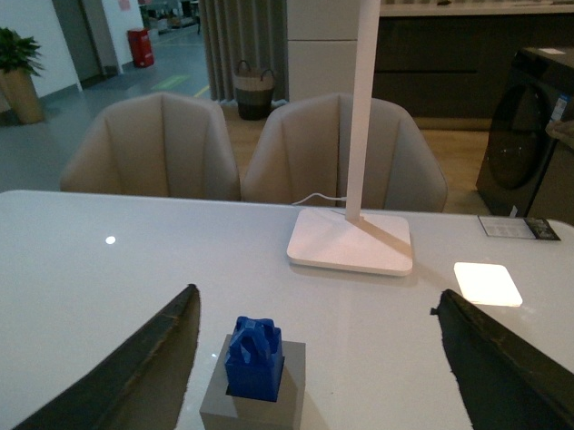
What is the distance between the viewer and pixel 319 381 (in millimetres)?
437

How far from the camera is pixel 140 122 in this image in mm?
973

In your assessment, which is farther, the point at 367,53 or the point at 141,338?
the point at 367,53

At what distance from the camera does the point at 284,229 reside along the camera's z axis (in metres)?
0.73

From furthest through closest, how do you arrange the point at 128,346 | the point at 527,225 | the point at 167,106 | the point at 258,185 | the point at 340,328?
the point at 167,106
the point at 258,185
the point at 527,225
the point at 340,328
the point at 128,346

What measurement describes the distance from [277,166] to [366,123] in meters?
0.32

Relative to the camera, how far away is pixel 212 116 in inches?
36.92

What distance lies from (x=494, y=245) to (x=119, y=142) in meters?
0.93

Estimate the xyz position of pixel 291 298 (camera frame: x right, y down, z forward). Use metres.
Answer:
(0.006, 0.131, 0.568)

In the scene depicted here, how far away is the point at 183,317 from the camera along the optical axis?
8.4 cm

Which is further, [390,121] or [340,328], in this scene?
[390,121]

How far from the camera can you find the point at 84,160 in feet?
3.04

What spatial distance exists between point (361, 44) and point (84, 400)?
55.8 centimetres

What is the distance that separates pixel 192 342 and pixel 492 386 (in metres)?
0.07

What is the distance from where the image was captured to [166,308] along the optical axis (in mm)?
87

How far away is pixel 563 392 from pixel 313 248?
22.35 inches

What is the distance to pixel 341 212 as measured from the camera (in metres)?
0.73

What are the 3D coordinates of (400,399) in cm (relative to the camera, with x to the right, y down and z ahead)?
(13.3, 21.6, 41.6)

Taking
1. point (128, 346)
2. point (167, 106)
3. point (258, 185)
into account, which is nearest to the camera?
point (128, 346)

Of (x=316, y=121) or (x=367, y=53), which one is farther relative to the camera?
(x=316, y=121)

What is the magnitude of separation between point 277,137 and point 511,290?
565 mm

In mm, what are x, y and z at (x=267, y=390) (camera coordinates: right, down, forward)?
(-18, 160, 325)

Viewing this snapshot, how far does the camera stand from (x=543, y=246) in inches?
25.73
